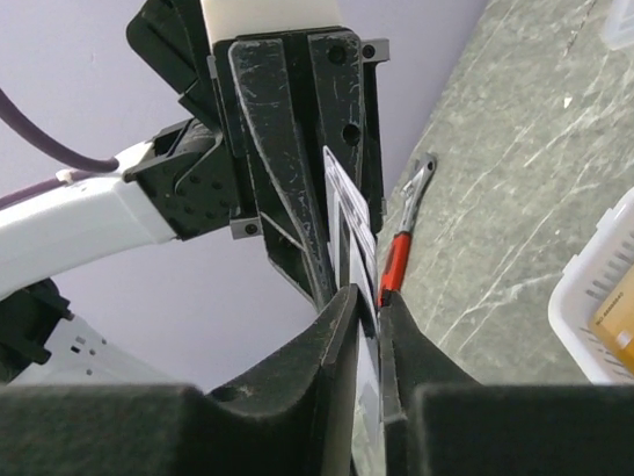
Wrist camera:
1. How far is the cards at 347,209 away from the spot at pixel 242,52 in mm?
86
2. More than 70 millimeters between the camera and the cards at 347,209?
yep
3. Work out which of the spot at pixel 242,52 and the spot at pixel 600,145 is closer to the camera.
spot at pixel 242,52
